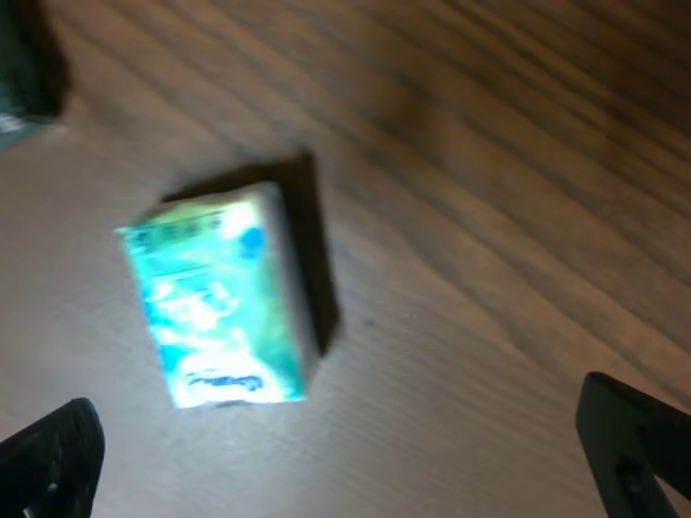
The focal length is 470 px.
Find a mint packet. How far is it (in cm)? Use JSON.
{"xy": [209, 252], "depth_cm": 14.0}
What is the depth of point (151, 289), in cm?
14.7
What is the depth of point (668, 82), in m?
0.14
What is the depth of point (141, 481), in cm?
21.4
